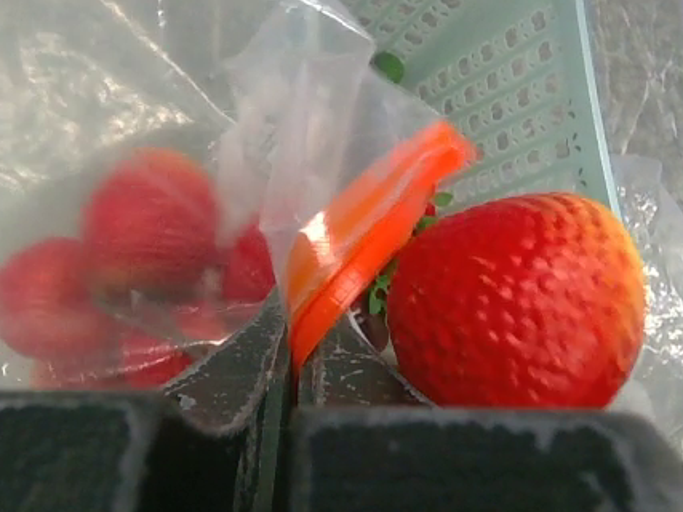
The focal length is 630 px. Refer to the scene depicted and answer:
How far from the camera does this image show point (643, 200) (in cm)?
64.3

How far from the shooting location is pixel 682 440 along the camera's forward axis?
0.601 meters

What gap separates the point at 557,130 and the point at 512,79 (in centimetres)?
5.4

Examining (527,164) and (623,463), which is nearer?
(623,463)

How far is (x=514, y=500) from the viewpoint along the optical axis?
1.27 inches

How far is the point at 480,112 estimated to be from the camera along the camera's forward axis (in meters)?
0.440

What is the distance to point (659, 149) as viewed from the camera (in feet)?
2.237

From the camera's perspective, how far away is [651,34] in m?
0.725

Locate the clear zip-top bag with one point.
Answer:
(32,36)

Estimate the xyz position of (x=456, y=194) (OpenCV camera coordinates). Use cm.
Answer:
(8.4, -4.5, 45.9)

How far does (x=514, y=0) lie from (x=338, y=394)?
38.3cm

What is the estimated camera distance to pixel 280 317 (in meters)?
0.131

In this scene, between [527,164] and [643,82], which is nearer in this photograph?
[527,164]

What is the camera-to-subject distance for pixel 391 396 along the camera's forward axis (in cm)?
9.1

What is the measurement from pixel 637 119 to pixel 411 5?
1.201ft

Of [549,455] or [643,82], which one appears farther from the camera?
[643,82]

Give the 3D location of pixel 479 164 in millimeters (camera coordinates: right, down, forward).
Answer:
(97, -65, 442)

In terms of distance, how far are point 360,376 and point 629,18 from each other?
0.755 m
